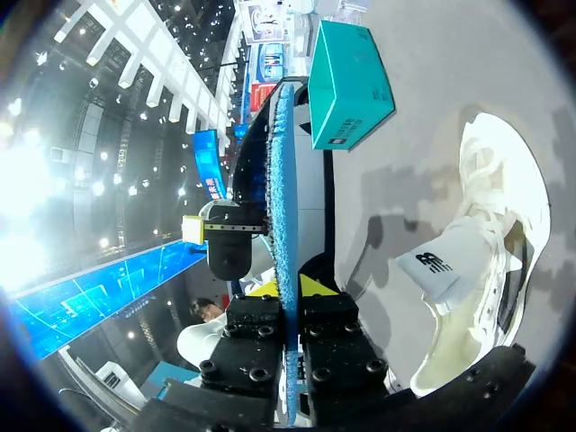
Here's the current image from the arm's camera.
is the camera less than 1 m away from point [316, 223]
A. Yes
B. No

B. No

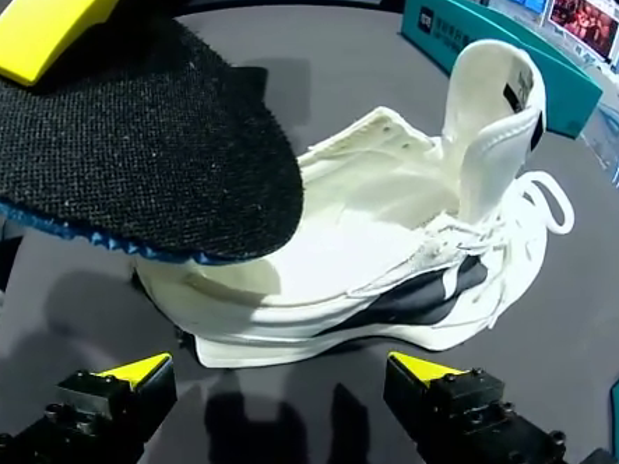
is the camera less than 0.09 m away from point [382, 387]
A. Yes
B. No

B. No

